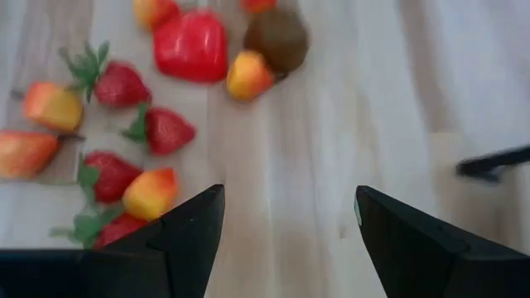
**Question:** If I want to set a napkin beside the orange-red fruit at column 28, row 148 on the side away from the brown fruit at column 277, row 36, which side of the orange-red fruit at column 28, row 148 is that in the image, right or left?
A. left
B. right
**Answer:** A

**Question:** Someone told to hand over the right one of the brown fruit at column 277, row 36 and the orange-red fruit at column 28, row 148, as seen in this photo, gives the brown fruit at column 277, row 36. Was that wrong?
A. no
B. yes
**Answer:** A

